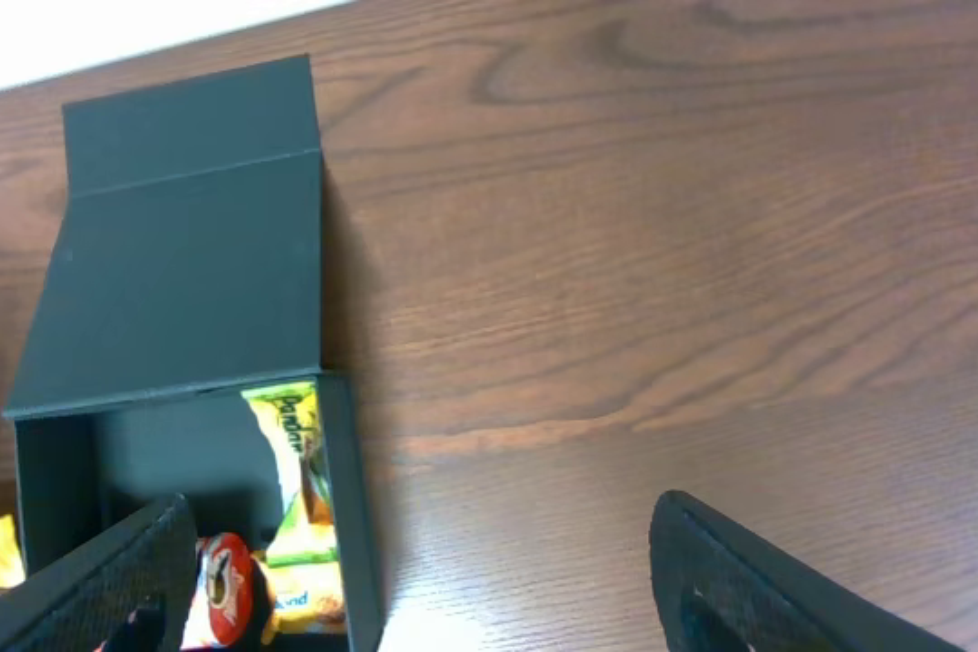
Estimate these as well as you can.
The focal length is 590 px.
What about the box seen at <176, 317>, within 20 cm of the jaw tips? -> No.
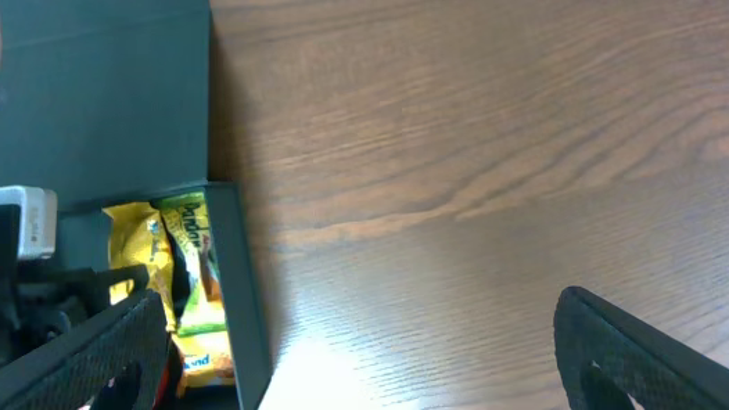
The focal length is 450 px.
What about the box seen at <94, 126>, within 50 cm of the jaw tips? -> Yes.
